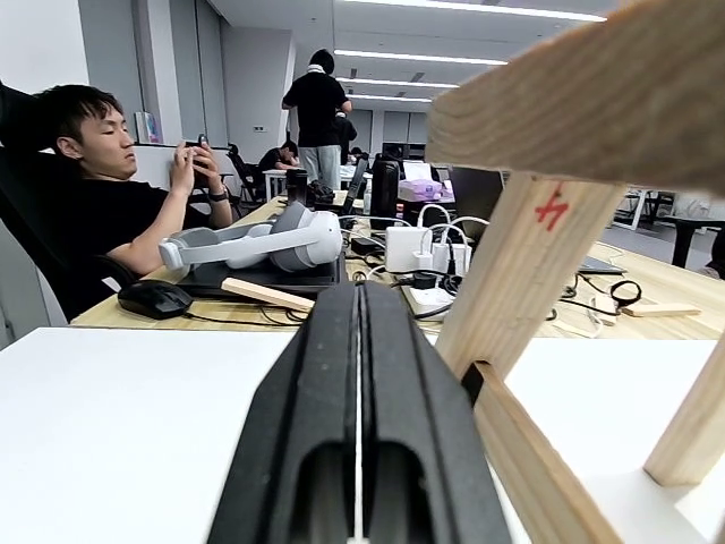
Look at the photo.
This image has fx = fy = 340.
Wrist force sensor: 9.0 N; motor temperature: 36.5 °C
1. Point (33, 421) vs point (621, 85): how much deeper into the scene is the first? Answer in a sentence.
It's 22 cm deeper.
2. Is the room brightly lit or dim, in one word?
Bright
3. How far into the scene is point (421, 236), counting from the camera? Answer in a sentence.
It's 57 cm away.
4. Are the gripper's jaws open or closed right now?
Closed, or very nearly
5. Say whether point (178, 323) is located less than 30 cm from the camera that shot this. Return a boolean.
False
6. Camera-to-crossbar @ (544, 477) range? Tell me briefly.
Maybe 14 cm.
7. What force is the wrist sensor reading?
9.0 N
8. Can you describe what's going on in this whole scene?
A black gripper reaches over a white surface beside a wooden frame with a red mark on it. Beyond it is a cluttered desk with a white and grey headset, a black mouse, chargers and cables. A man in a black shirt leans back in a chair looking at his phone, and other people are further back in the office.
